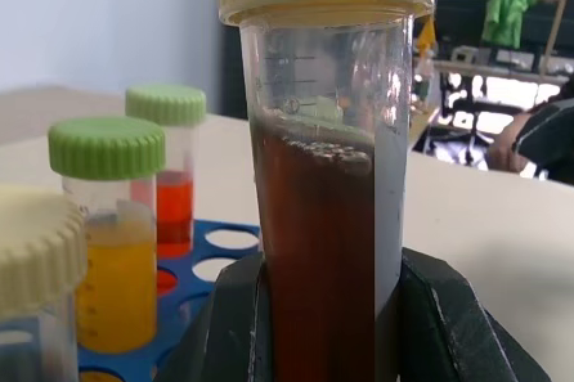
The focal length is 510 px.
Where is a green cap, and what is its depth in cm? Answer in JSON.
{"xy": [107, 147], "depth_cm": 14.0}
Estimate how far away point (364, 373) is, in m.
0.081
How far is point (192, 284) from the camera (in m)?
0.215
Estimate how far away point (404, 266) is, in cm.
8.4
